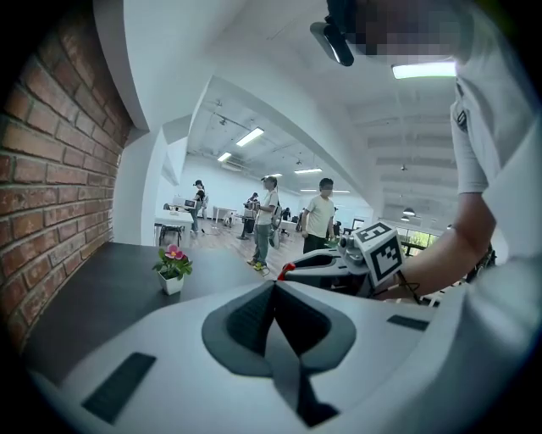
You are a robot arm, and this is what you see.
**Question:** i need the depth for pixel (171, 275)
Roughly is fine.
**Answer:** About 0.3 m

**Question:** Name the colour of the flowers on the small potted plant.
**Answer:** The flowers are pink.

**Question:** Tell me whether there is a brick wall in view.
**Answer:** Yes, there is.

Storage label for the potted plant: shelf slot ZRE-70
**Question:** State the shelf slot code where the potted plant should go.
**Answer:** ZRE-70

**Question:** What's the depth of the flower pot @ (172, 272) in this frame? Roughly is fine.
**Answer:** About 0.3 m

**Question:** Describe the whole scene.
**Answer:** A wide-angle view shows a bright, white-walled room with several people standing around and ceiling lights overhead. A dark surface with a small potted plant sits beside a brick wall on the left. Close to the camera are the gripper's dark jaws, and on the right a person's arm is near a device with a black-and-white patterned cube.

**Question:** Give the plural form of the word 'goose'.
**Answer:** Geese

